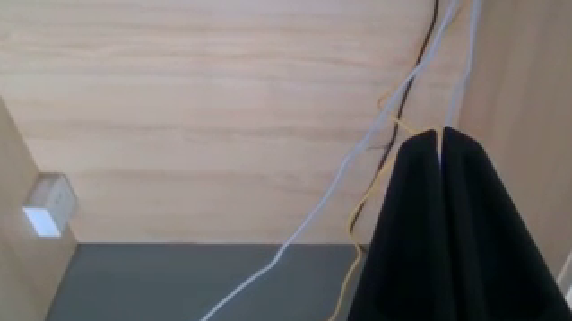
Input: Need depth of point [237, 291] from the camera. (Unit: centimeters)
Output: About 110.9 cm from the camera.
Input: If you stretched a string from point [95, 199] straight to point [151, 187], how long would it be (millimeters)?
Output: About 110 mm, straight-line.
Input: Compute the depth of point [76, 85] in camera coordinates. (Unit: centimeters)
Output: Looks like 95.5 cm.
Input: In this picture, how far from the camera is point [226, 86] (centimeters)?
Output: 92.3 cm, roughly.
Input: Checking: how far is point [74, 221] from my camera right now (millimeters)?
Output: Close to 1182 mm.
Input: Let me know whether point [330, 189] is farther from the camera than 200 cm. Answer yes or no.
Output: no
